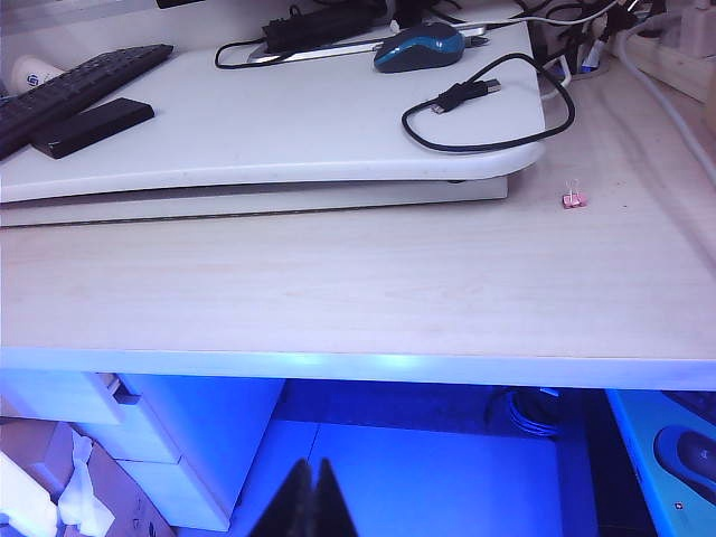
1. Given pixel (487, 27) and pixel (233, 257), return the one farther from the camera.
I'd go with pixel (487, 27).
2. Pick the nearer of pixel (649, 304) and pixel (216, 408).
Pixel (649, 304).
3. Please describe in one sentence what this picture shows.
The picture shows a pale wooden desk with a white raised platform holding a black keyboard, a computer mouse and a black cable, a small pink binder clip on the desktop, and a blue-lit area below the desk with the dark tips of a gripper at the bottom edge.
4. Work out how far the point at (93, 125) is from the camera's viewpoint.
54.6 centimeters, roughly.
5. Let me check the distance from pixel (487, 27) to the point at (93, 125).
That's roughly 45.8 centimeters.
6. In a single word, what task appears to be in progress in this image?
Unclear
